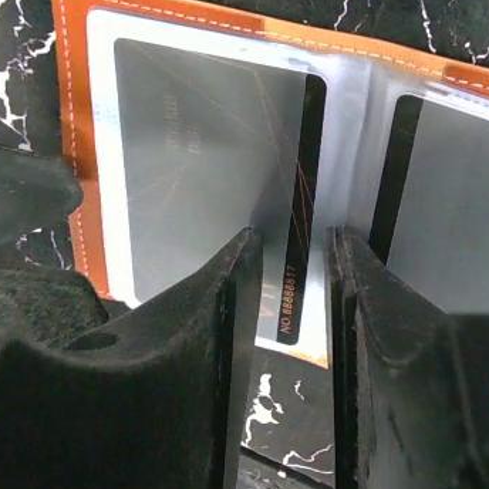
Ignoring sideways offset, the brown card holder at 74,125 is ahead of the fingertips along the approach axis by 0.03 m.
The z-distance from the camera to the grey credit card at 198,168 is 0.15 m.
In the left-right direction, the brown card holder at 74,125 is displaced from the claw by 0.06 m left.
